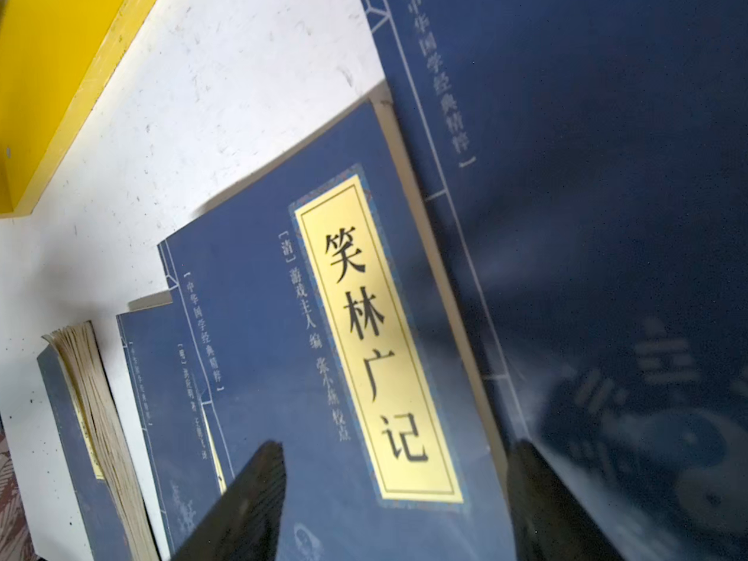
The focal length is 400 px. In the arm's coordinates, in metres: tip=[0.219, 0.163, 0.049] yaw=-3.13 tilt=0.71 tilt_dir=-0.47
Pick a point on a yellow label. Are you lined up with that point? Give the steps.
Yellow label: at (381, 365)
Going straight down, the gripper lands at: (442, 413)
Offset right in the image ~ -0.021 m
Offset up in the image ~ 0.008 m
Image right, in the arm's axes = (cos(yaw), sin(yaw)) = (cos(-3.13), sin(-3.13)) = (-1.000, -0.012)
Image up, in the arm's axes = (-sin(yaw), cos(yaw)) = (0.012, -1.000)
Move = offset right * image right + offset up * image up = -0.021 * (-1.000, -0.012) + 0.008 * (0.012, -1.000) = (0.021, -0.008) m
Target = tip + move = (0.219, 0.163) + (0.021, -0.008) = (0.240, 0.155) m
Distance to move = sqrt(0.021**2 + (-0.008)**2) = 0.022 m
Lined up (within 0.02 m)? 0.022 >= 0.02, so no
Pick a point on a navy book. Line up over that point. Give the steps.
Navy book: at (704, 266)
Going straight down, the gripper lands at: (442, 413)
Offset right in the image ~ 0.055 m
Offset up in the image ~ 0.046 m
Image right, in the arm's axes = (cos(yaw), sin(yaw)) = (cos(-3.13), sin(-3.13)) = (-1.000, -0.012)
Image up, in the arm's axes = (-sin(yaw), cos(yaw)) = (0.012, -1.000)
Move = offset right * image right + offset up * image up = 0.055 * (-1.000, -0.012) + 0.046 * (0.012, -1.000) = (-0.054, -0.047) m
Target = tip + move = (0.219, 0.163) + (-0.054, -0.047) = (0.165, 0.116) m
Distance to move = sqrt((-0.054)**2 + (-0.047)**2) = 0.072 m
Lined up already (within 0.02 m)? 0.072 >= 0.02, so no
